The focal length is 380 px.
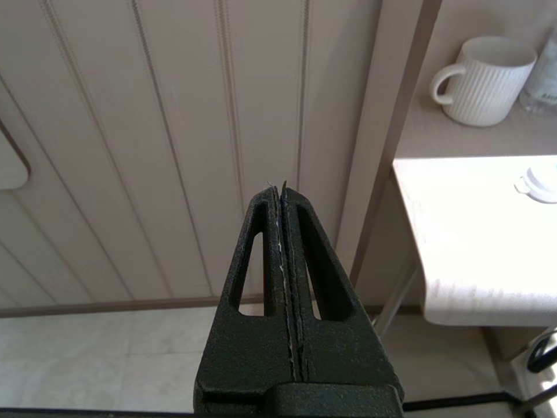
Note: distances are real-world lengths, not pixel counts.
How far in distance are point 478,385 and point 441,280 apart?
83.1 cm

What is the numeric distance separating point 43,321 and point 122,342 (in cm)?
28.9

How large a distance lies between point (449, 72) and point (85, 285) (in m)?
1.002

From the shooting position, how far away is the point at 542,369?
1.045 metres

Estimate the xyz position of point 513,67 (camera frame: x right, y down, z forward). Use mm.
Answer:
(322, -195, 552)

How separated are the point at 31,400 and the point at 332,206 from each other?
0.980 meters

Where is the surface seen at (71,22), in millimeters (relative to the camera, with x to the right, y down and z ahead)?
(-304, -273, 529)

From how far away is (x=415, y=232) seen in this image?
454 millimetres

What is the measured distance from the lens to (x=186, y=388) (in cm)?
97.8

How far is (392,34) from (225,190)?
448mm

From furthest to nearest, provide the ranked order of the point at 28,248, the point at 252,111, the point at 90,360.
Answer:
the point at 90,360, the point at 28,248, the point at 252,111

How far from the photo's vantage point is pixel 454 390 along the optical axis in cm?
104.1

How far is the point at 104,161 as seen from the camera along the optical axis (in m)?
0.718

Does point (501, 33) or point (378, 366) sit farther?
point (501, 33)

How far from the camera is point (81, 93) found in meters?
0.610

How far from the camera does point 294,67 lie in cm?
61.4

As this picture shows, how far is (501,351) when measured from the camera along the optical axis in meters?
1.102

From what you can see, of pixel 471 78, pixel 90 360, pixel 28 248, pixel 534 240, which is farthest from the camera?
pixel 90 360

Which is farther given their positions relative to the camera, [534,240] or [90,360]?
[90,360]

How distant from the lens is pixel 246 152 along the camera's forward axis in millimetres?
734

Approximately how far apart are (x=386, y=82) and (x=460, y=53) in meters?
0.134

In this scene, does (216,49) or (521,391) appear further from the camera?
(521,391)

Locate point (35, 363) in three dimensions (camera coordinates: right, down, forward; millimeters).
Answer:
(-714, 455, 1036)
